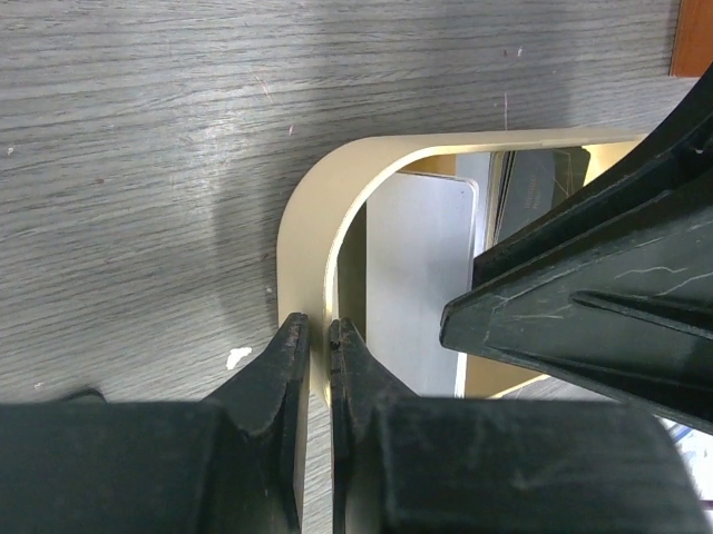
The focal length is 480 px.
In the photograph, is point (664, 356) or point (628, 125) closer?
point (664, 356)

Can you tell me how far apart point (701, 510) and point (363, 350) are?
0.268 feet

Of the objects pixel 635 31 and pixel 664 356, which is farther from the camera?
pixel 635 31

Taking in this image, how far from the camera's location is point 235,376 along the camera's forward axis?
95 millimetres

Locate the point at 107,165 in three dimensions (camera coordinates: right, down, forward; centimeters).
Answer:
(-6.9, -2.8, 12.9)

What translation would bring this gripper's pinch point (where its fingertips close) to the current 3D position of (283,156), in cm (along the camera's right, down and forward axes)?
(-1.2, -5.6, 1.1)

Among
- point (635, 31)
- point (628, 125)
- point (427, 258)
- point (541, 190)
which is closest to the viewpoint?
point (427, 258)

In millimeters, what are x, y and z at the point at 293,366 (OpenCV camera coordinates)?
(-13, 21, 101)

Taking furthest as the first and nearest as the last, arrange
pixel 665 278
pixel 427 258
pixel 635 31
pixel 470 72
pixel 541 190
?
pixel 635 31, pixel 541 190, pixel 470 72, pixel 427 258, pixel 665 278

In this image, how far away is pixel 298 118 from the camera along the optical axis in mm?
158

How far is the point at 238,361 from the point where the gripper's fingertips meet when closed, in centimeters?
4.3

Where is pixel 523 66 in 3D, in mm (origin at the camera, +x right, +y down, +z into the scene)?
(71, -86, 211)

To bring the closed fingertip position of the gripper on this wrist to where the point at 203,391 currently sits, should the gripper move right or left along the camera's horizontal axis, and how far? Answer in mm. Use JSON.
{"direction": "left", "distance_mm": 42}

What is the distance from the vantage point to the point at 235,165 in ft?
0.494

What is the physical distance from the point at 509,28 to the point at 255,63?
113mm

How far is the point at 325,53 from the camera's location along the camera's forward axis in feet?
0.515

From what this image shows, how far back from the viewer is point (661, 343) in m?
0.125

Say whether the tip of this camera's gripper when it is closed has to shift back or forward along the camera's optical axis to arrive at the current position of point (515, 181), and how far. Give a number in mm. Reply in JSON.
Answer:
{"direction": "forward", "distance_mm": 63}

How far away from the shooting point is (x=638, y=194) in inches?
5.44

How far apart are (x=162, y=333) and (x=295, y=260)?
0.052 m

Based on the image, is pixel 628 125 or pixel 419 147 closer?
pixel 419 147

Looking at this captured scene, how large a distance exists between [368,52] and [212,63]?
0.056 metres

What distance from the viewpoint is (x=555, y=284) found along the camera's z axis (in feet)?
0.407

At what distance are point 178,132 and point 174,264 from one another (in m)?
0.040

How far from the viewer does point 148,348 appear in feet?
0.500

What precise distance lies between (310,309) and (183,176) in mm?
56

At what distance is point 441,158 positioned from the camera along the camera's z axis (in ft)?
0.607
